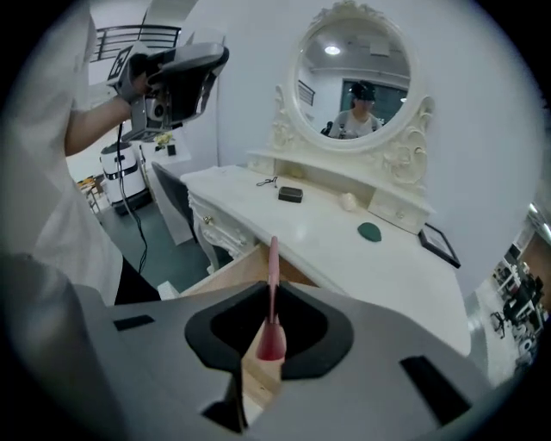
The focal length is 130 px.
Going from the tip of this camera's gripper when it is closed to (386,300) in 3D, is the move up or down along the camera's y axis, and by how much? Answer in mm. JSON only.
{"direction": "down", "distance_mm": 57}

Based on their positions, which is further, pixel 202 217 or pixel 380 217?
pixel 202 217

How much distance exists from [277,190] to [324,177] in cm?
22.5

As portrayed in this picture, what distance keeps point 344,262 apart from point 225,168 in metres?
0.647

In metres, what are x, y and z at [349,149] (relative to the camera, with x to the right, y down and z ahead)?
(0.252, -0.247, 0.390)

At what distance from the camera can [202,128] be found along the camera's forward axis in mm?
826

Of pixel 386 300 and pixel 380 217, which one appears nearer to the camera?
pixel 386 300

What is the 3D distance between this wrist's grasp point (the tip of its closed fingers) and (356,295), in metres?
0.122

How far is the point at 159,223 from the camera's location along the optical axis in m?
1.344

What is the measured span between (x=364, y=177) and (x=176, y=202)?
2.825 ft

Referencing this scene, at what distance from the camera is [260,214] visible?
0.898ft

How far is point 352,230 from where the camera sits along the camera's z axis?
0.258m

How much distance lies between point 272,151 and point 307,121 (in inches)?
8.29

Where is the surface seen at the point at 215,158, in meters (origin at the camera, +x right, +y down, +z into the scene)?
(-0.553, -0.555, 1.042)

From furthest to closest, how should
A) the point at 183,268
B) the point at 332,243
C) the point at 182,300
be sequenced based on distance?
the point at 183,268
the point at 332,243
the point at 182,300

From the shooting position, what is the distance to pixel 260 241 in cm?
28.8

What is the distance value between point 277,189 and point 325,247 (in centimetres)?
25.3

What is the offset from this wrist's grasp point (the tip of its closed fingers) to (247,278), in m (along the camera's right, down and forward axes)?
(-0.060, 0.080, 0.169)

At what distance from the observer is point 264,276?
0.294 meters

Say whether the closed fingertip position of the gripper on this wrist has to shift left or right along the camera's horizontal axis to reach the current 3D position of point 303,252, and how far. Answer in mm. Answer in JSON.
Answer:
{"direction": "right", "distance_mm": 48}

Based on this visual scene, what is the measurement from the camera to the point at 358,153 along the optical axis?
1.245 ft

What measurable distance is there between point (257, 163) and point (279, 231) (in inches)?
16.92

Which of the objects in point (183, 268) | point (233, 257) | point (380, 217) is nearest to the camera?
point (380, 217)

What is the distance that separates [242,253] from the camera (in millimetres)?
363

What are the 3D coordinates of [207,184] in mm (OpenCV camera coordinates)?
(-237, -120, 407)

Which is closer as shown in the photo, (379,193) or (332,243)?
(332,243)

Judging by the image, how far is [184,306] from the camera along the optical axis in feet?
0.182
